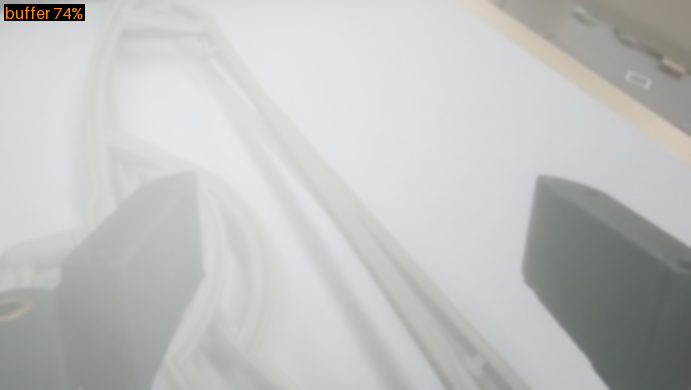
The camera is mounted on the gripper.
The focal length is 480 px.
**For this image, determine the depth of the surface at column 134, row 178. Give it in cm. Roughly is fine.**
approximately 23 cm

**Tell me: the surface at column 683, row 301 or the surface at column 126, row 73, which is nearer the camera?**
the surface at column 683, row 301

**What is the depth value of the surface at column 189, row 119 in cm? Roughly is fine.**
approximately 27 cm

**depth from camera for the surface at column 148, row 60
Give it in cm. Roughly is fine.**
approximately 30 cm

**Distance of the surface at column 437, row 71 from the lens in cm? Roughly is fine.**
approximately 38 cm

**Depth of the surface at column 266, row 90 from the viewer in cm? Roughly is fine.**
approximately 31 cm

